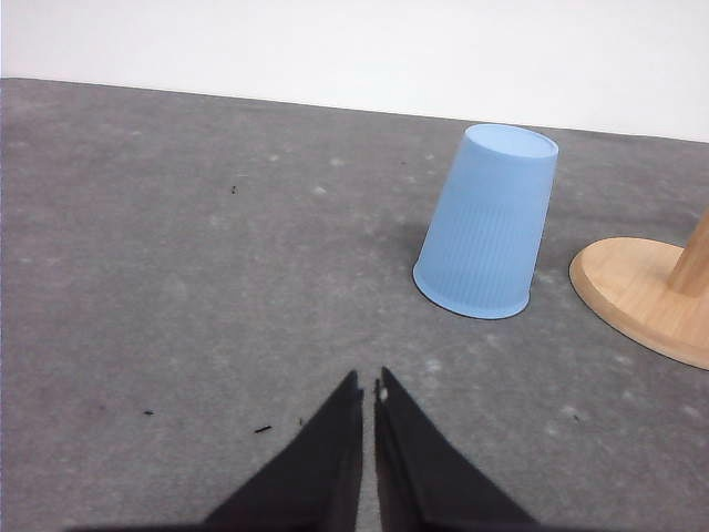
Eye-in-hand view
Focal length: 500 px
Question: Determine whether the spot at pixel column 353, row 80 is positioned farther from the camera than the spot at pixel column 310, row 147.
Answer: yes

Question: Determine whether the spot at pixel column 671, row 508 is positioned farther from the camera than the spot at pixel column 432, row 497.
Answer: yes

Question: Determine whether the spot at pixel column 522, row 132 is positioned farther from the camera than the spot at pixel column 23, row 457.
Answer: yes

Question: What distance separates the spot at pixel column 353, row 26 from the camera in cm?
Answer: 63.9

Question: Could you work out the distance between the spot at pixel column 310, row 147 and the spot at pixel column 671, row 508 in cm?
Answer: 45.7

